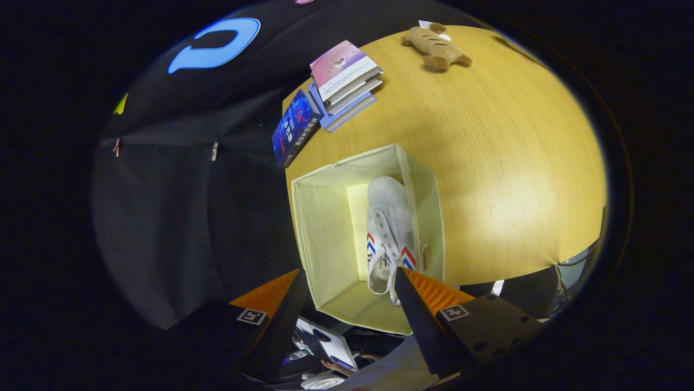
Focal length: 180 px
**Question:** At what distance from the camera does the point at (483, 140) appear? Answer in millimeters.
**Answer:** 196

